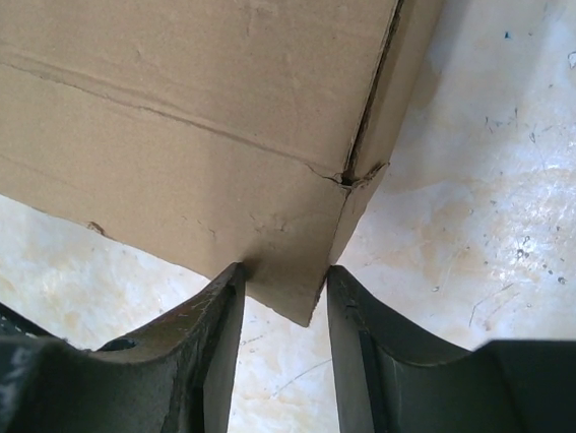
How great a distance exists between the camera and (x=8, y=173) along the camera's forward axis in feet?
0.578

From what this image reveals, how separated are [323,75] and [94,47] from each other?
3.37 inches

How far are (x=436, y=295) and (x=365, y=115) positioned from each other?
4.88 inches

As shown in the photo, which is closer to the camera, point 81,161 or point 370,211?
point 81,161

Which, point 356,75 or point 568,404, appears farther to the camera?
point 356,75

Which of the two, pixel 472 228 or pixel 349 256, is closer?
pixel 472 228

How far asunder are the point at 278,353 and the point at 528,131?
0.608ft

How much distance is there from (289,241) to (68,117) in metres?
0.099

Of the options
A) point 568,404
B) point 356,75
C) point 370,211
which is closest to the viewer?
point 568,404

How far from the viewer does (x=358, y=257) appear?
213 millimetres

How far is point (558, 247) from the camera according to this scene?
0.568 ft

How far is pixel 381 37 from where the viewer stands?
0.348ft

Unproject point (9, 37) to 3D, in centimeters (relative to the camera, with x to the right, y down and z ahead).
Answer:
(-10.7, -6.9, 15.4)

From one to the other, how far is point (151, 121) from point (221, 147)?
2.9cm

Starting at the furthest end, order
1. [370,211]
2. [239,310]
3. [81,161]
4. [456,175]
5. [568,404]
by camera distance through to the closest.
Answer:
[370,211]
[456,175]
[81,161]
[239,310]
[568,404]

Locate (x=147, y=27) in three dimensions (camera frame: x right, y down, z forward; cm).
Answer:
(-4.7, -6.3, 13.2)

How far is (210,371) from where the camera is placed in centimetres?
8.4

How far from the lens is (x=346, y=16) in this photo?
0.108 meters

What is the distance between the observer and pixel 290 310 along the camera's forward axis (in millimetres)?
145

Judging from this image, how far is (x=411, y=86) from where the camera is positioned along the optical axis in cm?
17.1

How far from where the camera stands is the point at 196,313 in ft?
0.304

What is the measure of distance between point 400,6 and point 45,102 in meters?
0.136

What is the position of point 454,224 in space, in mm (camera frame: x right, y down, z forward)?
(79, 4, 188)
